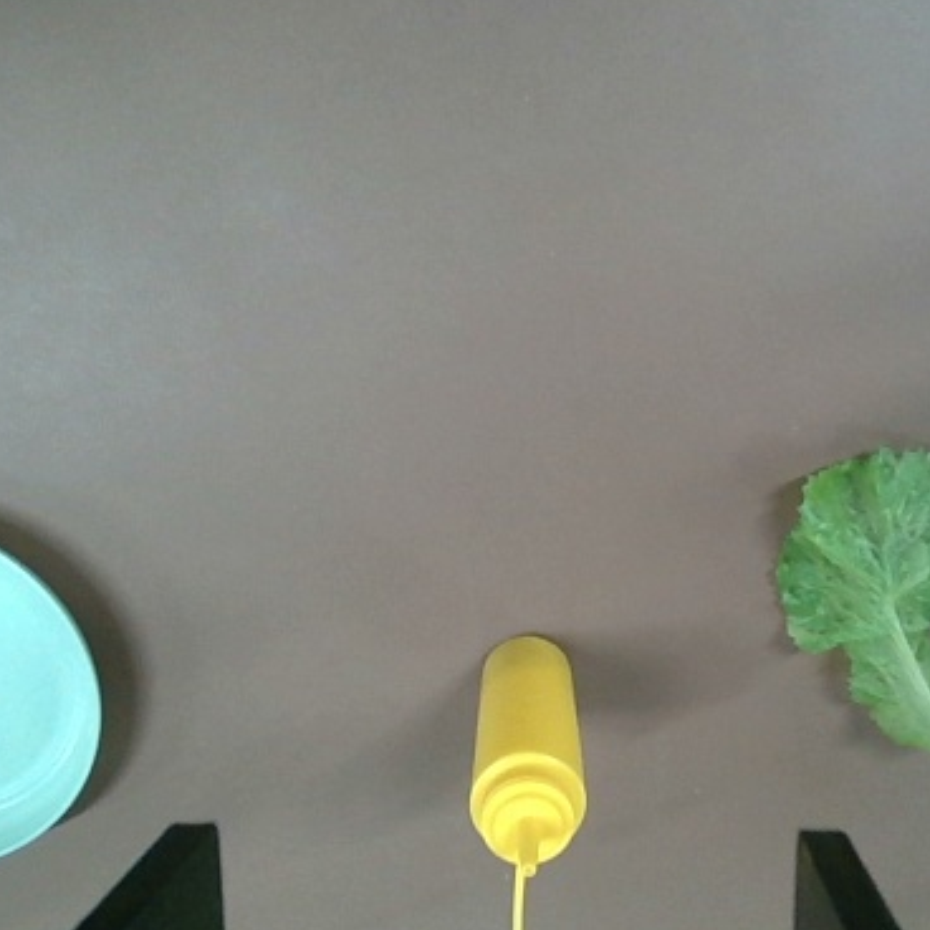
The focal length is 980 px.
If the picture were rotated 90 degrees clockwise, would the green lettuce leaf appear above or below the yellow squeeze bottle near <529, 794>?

below

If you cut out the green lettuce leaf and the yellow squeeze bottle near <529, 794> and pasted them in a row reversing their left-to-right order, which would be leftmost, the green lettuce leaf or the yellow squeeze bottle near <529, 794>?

the green lettuce leaf

